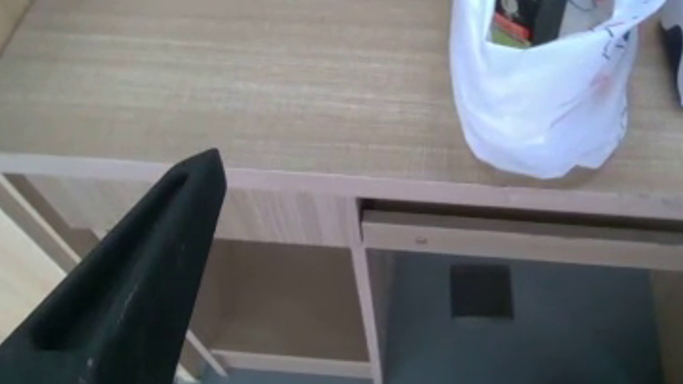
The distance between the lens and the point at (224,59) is 0.52 m.
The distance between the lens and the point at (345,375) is 1.02 m.
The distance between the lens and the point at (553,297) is 1.08 m.
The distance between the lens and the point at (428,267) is 1.14 m.
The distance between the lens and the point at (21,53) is 0.54 m.
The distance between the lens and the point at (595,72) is 0.38 m.
